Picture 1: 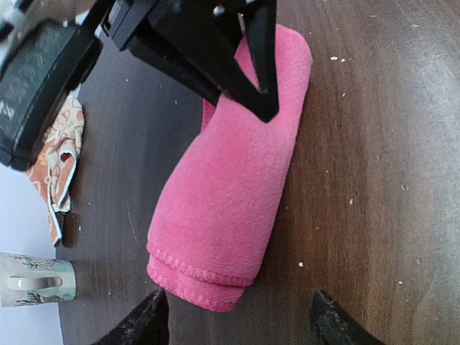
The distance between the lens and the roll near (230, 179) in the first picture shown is 11.3 centimeters.
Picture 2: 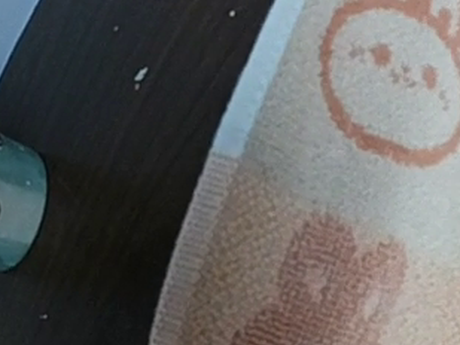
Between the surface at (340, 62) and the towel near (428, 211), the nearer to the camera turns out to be the towel near (428, 211).
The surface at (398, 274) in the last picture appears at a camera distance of 13.5 centimeters.
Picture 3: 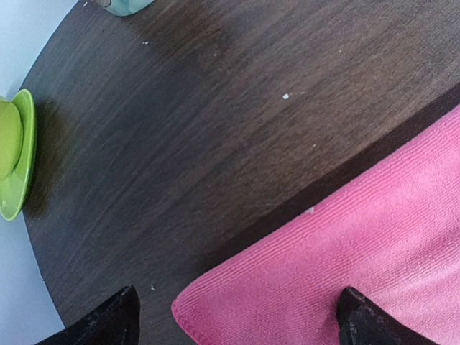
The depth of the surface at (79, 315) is 15.8 centimeters.
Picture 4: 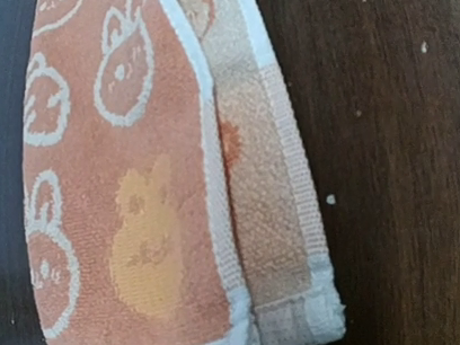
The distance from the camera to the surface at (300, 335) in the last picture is 9.6 centimeters.
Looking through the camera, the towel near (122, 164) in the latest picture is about 13.8 centimeters away.
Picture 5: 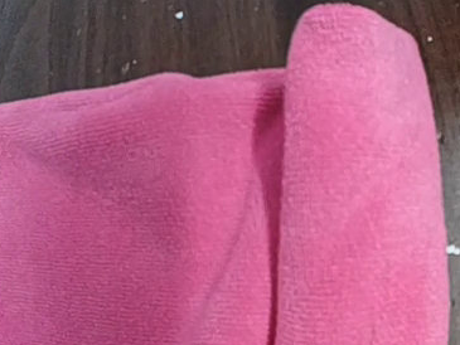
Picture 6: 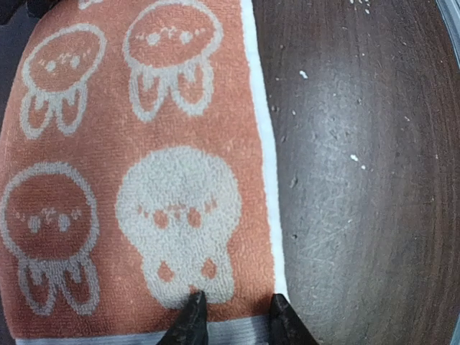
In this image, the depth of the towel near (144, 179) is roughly 8.8 centimeters.
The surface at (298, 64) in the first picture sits 12.7 centimeters from the camera.
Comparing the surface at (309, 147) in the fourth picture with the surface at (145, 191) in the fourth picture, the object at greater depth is the surface at (145, 191) in the fourth picture.
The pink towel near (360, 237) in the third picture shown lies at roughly 8.8 centimeters from the camera.
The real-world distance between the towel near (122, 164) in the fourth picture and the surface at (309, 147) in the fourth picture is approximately 7.0 centimeters.
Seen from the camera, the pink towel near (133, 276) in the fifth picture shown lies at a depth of 10.6 centimeters.
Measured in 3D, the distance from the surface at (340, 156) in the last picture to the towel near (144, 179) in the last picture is 9.2 centimeters.
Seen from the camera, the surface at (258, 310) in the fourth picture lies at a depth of 10.5 centimeters.
